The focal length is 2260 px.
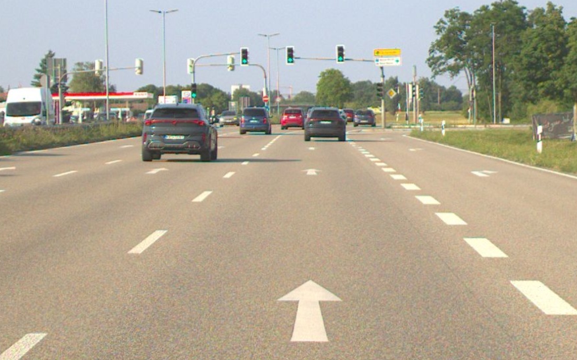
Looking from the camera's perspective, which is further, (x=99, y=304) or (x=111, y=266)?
(x=111, y=266)

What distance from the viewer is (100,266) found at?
2086cm

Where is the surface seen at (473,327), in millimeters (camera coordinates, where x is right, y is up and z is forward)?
(1277, -1008, 15579)

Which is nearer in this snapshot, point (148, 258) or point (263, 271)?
point (263, 271)

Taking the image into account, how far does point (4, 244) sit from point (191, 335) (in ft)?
30.6

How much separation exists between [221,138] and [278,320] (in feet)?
143

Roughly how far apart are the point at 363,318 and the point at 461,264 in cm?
542

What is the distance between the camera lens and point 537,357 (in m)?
13.8

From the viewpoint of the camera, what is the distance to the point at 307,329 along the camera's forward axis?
1509 cm

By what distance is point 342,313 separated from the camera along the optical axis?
1637 centimetres

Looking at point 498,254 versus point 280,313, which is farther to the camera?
point 498,254

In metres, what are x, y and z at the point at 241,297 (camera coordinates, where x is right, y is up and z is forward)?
(-0.37, -0.91, 17.69)

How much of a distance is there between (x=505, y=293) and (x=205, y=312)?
2860mm

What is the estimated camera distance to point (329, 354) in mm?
13746

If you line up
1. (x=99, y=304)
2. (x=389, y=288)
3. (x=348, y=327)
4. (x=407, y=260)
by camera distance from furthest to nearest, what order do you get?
(x=407, y=260), (x=389, y=288), (x=99, y=304), (x=348, y=327)

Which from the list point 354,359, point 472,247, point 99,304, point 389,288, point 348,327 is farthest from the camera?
point 472,247

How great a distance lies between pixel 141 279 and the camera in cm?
1931

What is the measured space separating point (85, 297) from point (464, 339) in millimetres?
4080

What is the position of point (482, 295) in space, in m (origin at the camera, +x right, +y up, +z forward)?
(1.55, -0.91, 18.08)

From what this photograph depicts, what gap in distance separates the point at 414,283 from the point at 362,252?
374cm

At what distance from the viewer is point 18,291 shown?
59.8ft

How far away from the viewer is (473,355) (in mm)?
13810

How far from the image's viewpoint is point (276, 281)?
19.2 m
